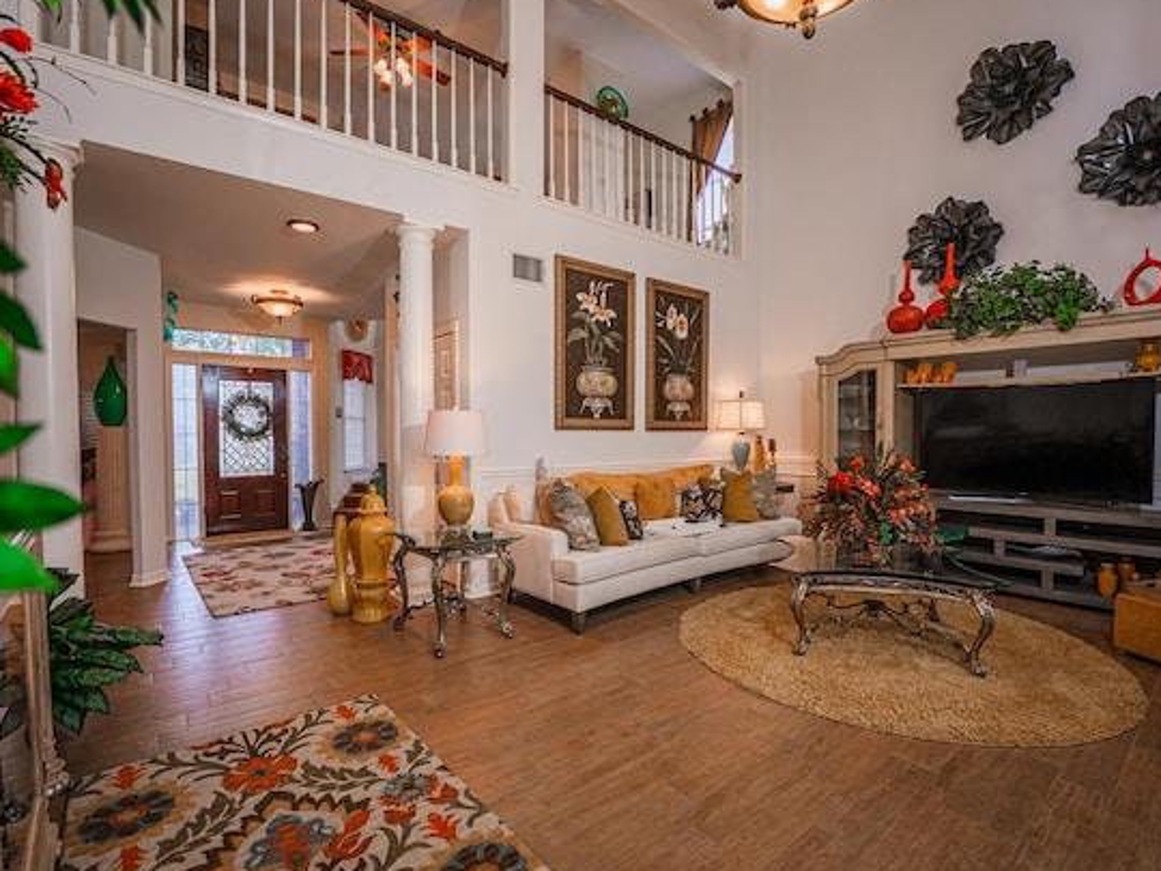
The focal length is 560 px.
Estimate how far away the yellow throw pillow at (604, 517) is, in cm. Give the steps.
Opposite edges: (597, 487), (617, 546)
Actual size ≈ 39.6 cm
Apparent size = √((617 - 597)² + (546 - 487)²) = 62 px
Depth = focal length · actual size / apparent size = 560 · 39.6 / 62 = 357.7 cm
